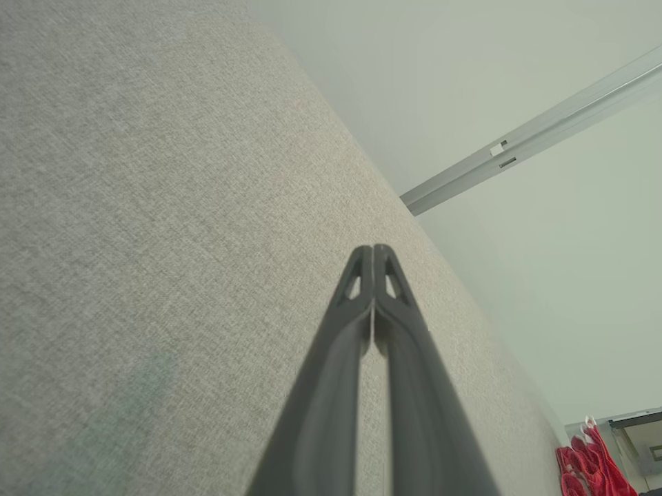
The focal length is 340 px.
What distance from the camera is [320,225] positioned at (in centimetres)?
26.0

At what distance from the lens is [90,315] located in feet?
0.45

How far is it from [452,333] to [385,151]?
18.66 inches

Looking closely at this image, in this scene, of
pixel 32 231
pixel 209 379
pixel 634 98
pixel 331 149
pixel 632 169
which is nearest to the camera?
pixel 32 231

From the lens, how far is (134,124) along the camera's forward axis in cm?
18.2

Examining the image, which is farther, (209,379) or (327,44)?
(327,44)

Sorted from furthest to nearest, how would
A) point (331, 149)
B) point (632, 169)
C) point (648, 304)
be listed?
point (648, 304) → point (632, 169) → point (331, 149)

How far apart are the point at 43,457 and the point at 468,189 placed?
756mm

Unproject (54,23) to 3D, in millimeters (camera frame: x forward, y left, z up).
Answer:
(173, 142, 115)

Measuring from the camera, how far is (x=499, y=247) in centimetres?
77.8

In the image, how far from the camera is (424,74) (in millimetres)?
606

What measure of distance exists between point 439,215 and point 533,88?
1.058 feet

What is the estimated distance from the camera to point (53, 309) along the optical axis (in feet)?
0.43

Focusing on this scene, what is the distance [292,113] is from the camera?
0.30 metres

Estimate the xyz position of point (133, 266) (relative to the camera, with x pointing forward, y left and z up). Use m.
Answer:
(0.154, 0.086, -0.008)

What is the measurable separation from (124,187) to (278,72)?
0.22m

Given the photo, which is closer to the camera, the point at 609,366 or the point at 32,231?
the point at 32,231

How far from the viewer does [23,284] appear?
126 millimetres

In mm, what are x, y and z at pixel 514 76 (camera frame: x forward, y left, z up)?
(561, -333, 311)

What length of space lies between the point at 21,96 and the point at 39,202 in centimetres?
5.2

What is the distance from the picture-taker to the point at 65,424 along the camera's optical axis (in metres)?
0.12

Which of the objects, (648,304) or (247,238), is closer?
(247,238)

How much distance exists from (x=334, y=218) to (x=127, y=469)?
20.0cm
